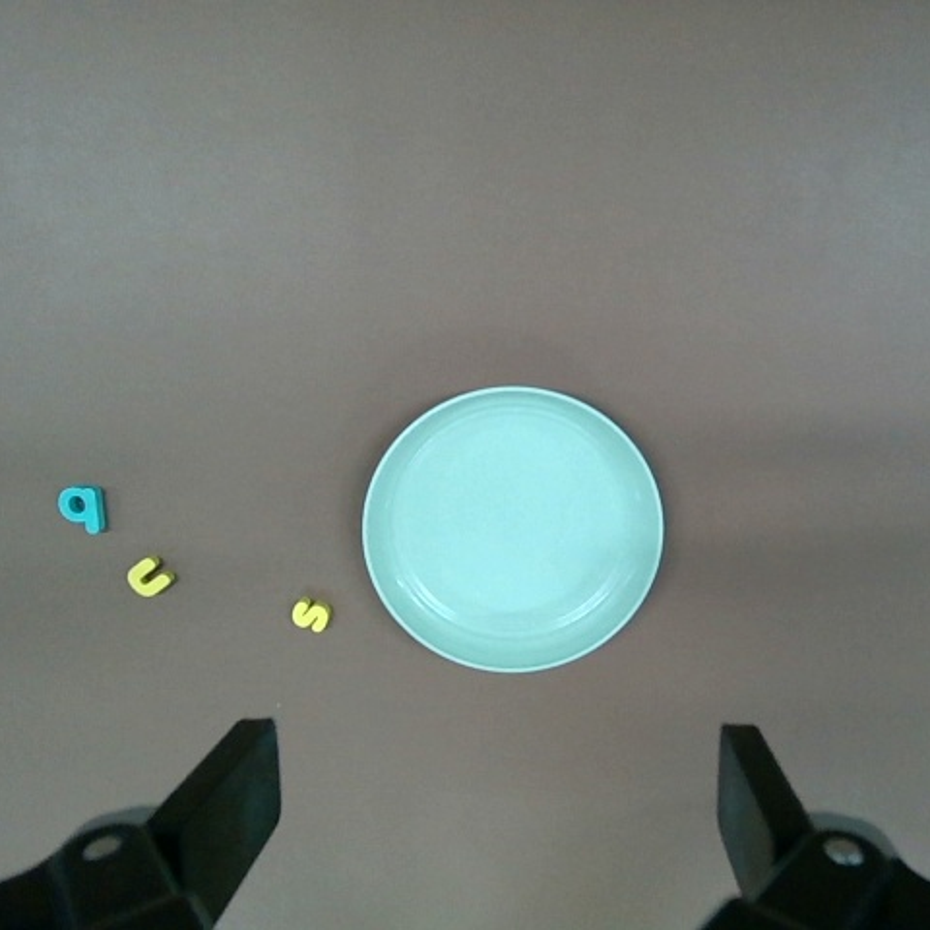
(1) Looking at this photo, what's the depth of the blue plate at (514, 508), in inches?
Solution: 20 inches
